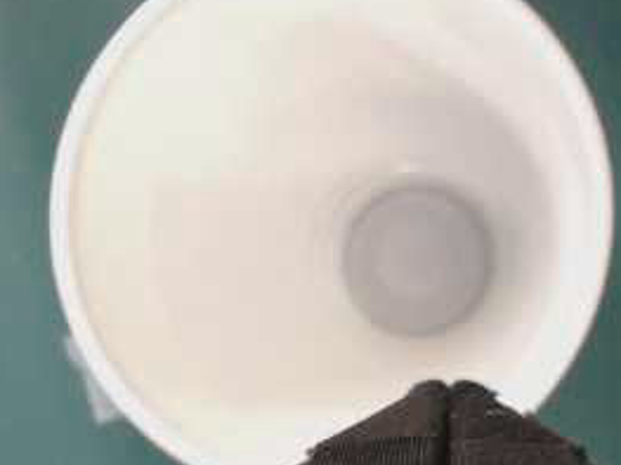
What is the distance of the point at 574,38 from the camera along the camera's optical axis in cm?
28.6

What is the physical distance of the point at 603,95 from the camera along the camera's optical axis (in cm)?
28.4

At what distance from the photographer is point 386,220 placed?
0.278m

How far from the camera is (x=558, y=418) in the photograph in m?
0.279

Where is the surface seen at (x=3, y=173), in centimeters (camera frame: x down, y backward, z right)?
(-1.1, -30.5, -5.9)

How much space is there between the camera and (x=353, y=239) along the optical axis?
0.911 feet

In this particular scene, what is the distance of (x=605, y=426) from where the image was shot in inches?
10.92

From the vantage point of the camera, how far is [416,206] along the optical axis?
27.7 centimetres

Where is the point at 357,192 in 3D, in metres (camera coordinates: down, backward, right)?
(-0.007, -0.271, 0.008)

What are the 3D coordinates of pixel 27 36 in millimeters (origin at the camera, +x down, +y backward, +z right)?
(-37, -306, -54)

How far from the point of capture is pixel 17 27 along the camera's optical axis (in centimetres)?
30.7

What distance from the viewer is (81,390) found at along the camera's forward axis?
29.9 cm
